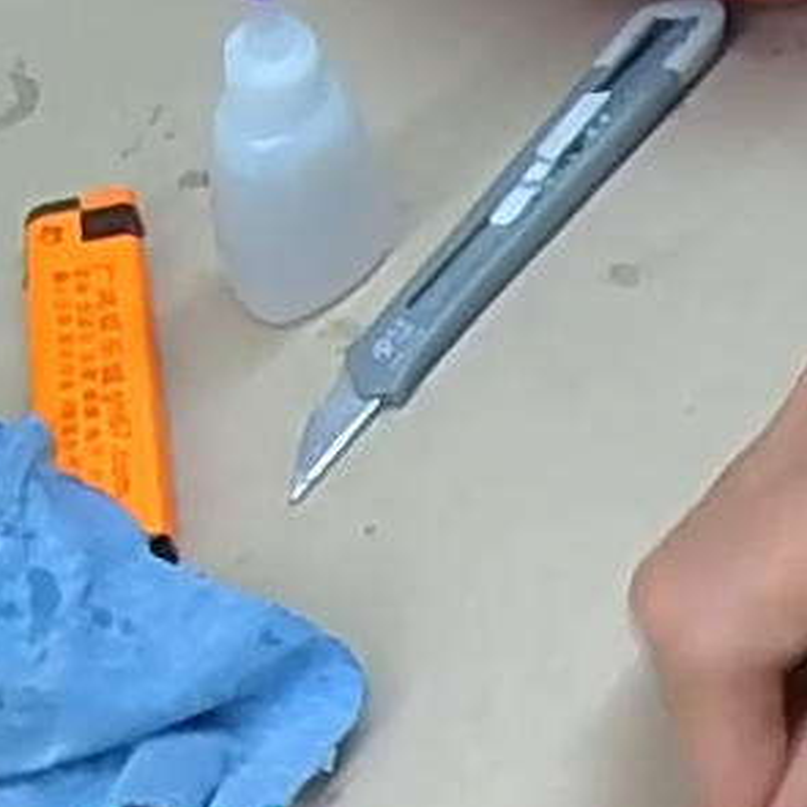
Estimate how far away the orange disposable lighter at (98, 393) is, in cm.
29.1
